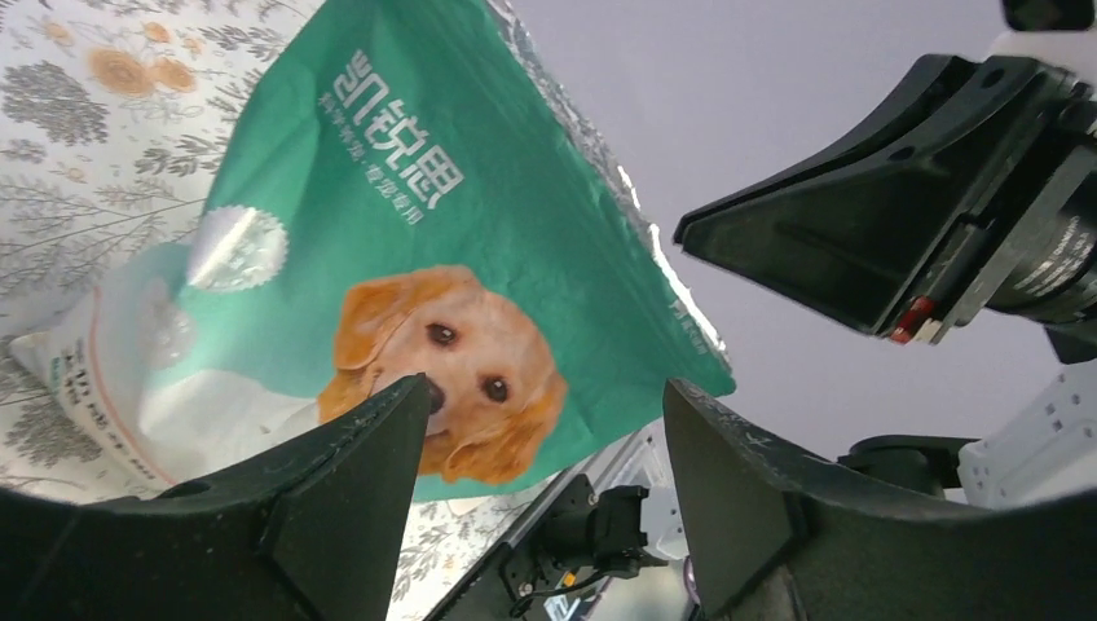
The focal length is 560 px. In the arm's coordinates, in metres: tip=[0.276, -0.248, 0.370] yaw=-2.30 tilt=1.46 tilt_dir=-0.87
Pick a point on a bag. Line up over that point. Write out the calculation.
Bag: pixel (424, 239)
Going straight down, the gripper lands at: (101, 524)
Offset right in the picture ≈ 0.007 m
Offset up in the picture ≈ 0.088 m
Picture right, in the arm's axes = (cos(yaw), sin(yaw)) = (cos(-2.30), sin(-2.30)) = (-0.666, -0.746)
Picture up, in the arm's axes = (-sin(yaw), cos(yaw)) = (0.746, -0.666)
Move = offset right × picture right + offset up × picture up = 0.007 × (-0.666, -0.746) + 0.088 × (0.746, -0.666) = (0.061, -0.064) m
Goal = tip + move = (0.276, -0.248) + (0.061, -0.064) = (0.337, -0.312) m
Length of the move = √(0.061² + (-0.064)²) = 0.088 m
Lined up to begin with (within 0.02 m)? 0.088 ≥ 0.02, so no
